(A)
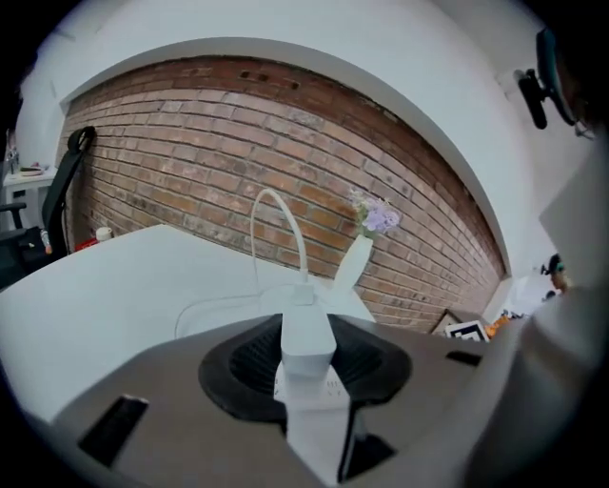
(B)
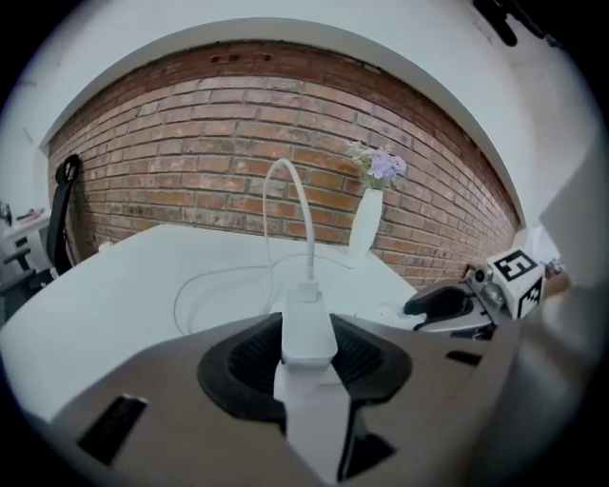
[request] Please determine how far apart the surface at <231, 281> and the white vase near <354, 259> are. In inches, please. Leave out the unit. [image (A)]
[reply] 14.0
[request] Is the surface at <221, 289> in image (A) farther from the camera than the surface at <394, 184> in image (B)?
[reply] No
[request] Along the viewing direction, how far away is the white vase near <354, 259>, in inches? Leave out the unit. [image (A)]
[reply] 17.1
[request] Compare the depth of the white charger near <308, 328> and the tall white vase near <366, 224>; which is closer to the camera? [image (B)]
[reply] white charger
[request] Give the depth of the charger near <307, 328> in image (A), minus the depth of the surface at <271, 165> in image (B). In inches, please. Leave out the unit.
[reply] -12.5
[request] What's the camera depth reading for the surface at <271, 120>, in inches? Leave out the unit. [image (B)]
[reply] 14.0
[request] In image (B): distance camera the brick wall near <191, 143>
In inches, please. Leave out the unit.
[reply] 13.5
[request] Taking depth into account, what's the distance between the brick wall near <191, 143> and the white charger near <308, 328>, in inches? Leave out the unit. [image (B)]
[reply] 23.6
